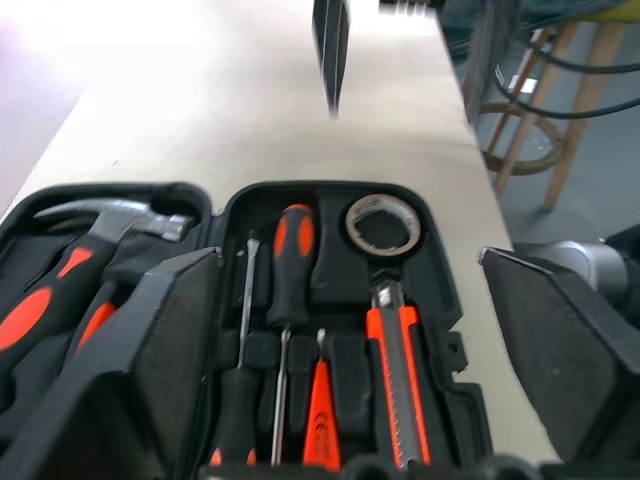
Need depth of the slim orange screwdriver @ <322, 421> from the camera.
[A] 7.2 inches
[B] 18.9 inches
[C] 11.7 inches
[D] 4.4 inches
A
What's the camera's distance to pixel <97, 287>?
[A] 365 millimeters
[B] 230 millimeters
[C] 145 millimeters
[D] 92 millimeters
B
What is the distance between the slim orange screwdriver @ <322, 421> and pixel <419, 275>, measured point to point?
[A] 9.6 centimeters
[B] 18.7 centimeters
A
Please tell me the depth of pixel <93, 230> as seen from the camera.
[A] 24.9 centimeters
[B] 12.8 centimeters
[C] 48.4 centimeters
A
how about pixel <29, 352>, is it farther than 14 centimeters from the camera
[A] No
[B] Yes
B
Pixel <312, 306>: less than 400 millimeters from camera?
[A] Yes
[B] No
A
